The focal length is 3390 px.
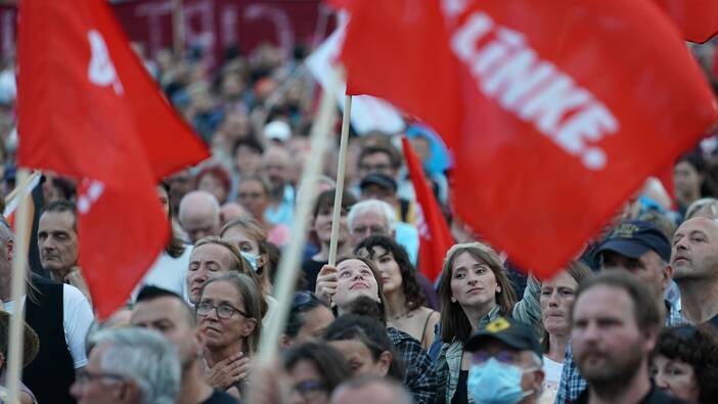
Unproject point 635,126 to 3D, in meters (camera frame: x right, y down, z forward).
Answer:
(1.04, -0.28, 12.69)

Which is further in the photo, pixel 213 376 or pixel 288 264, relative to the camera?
pixel 213 376

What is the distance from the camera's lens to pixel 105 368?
498 inches

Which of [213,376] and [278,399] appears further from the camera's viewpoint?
[213,376]

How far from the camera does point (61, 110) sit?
14.5 metres

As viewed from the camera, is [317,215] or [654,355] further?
[317,215]

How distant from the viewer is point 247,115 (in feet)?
139

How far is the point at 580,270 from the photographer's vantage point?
669 inches

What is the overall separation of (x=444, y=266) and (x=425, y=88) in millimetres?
5592

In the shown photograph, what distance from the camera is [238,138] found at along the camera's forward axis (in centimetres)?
3459

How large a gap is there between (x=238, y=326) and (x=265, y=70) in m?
31.0

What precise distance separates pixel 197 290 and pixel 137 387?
5777 millimetres

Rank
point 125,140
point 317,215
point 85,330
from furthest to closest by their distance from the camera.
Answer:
point 317,215, point 85,330, point 125,140

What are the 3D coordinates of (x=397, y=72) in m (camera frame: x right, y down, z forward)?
(0.15, -0.50, 13.15)

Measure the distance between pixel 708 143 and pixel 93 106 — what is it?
23218 millimetres

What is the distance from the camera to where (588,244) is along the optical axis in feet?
65.5

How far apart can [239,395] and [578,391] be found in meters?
1.59

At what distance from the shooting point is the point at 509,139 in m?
12.7

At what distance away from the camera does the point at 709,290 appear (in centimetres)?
1772

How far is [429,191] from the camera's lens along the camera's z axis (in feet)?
75.2

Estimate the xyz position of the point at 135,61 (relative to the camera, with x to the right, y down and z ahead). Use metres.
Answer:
(-1.00, -0.63, 15.18)

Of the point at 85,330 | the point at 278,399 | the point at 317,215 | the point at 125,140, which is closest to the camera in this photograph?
the point at 278,399

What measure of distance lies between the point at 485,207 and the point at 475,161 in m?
0.23
